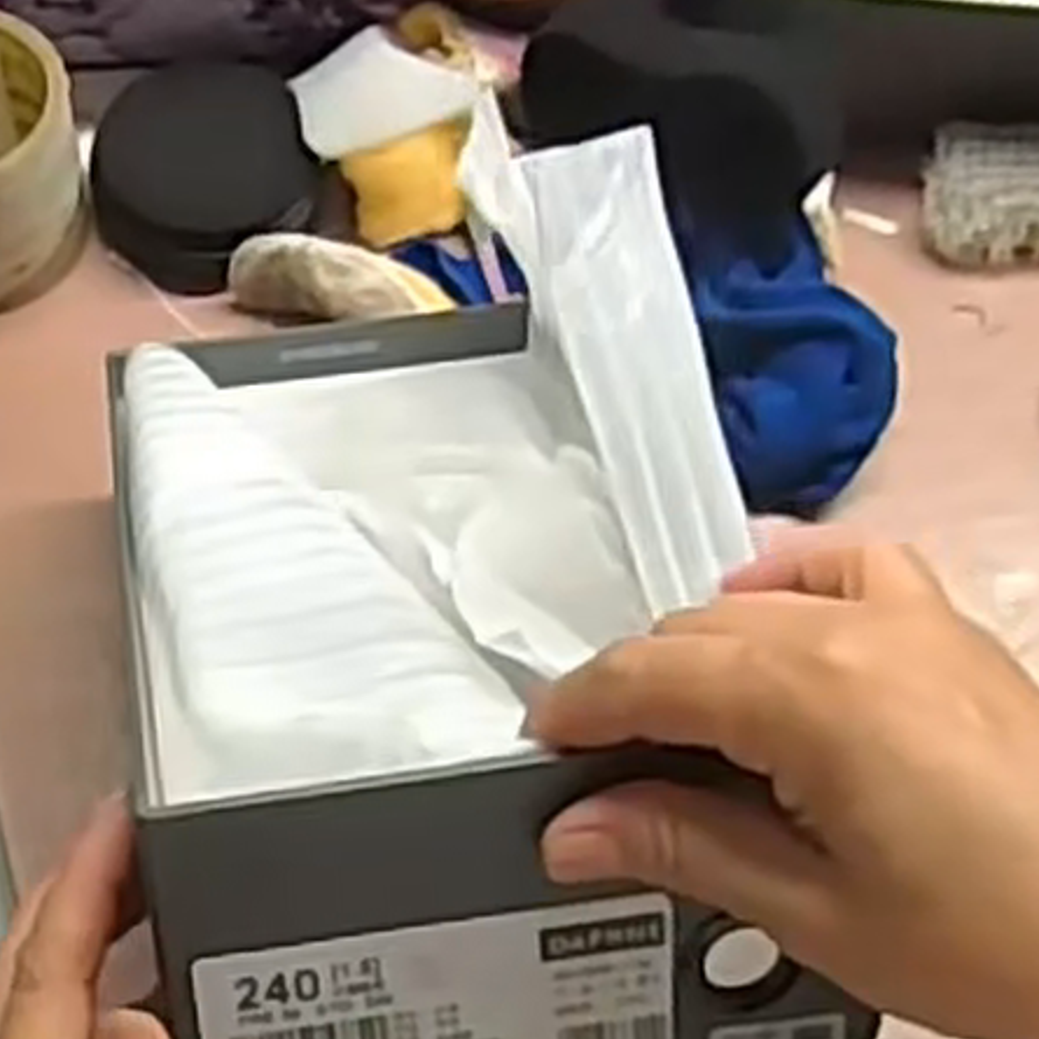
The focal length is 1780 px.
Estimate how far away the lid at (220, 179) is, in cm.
71.4
